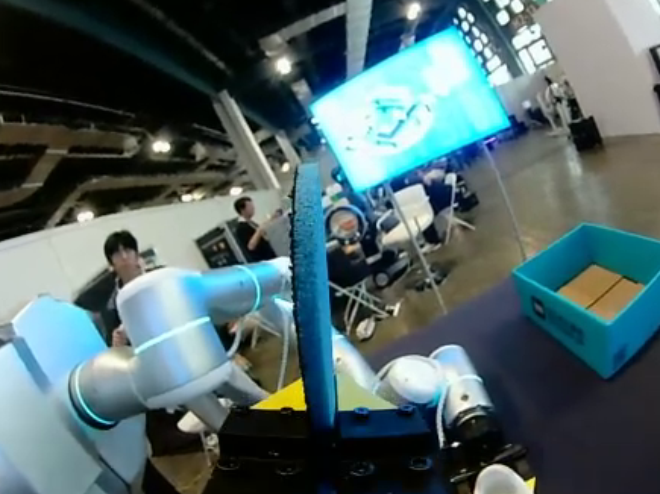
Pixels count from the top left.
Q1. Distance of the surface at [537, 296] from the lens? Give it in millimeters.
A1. Somewhere near 625mm.

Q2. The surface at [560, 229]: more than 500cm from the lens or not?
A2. no

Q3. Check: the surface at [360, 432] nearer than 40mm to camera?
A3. no

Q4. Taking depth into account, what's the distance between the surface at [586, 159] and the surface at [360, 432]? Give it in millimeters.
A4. About 5408mm apart.

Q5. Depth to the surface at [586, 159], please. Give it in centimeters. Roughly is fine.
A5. The camera is 356cm from the surface at [586, 159].

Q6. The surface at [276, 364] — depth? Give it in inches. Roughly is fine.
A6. The surface at [276, 364] sits about 123in away.

